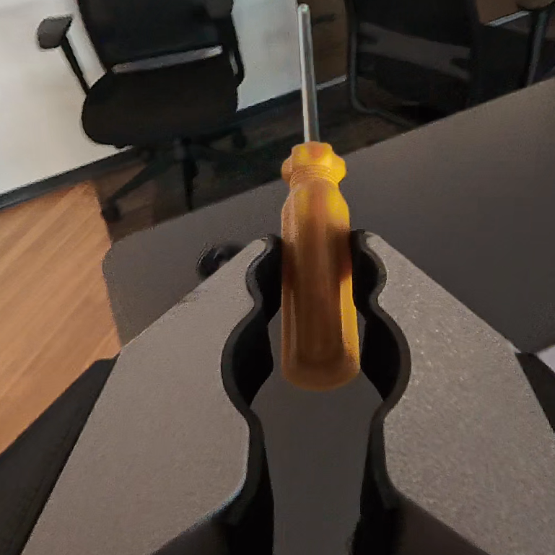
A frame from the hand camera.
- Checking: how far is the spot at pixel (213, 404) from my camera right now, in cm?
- 8.6cm
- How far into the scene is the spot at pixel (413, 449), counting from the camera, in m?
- 0.076m
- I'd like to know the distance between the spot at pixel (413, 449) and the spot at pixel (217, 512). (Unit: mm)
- 27mm
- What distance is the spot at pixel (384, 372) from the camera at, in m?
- 0.101m
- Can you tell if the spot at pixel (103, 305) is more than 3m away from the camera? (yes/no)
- No
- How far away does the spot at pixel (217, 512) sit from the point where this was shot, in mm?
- 70mm
